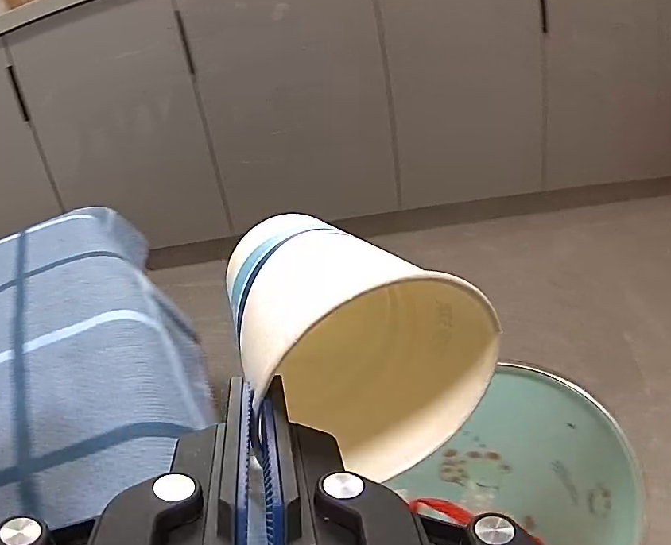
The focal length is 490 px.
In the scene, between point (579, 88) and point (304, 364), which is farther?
point (579, 88)

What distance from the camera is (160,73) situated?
3.153 ft

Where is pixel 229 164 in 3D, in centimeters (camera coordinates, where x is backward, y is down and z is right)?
(-110.3, -25.1, -24.2)

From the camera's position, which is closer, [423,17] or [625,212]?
[423,17]

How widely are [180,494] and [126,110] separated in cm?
110.0

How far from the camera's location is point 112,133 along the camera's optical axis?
1.020 m

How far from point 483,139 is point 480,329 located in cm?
109.5

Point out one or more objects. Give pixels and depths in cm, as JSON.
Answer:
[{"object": "tablecloth", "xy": [56, 353], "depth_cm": 25.5}, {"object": "bin", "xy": [573, 465], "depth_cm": 32.2}, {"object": "paper cup", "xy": [358, 342], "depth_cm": 15.9}]

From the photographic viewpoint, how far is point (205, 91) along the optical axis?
3.276 ft

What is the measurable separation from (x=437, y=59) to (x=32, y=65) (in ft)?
3.038

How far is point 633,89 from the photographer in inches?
42.38

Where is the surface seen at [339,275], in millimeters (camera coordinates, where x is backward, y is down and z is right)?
(-118, 1, 1)

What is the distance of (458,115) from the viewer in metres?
1.092

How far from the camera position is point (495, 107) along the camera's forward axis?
108.8 cm

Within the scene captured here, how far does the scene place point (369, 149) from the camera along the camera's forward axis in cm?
112.0

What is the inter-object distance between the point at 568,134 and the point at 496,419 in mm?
1028

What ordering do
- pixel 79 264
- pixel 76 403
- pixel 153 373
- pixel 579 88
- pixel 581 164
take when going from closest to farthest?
pixel 76 403 → pixel 153 373 → pixel 79 264 → pixel 579 88 → pixel 581 164

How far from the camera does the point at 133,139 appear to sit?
103.7 centimetres
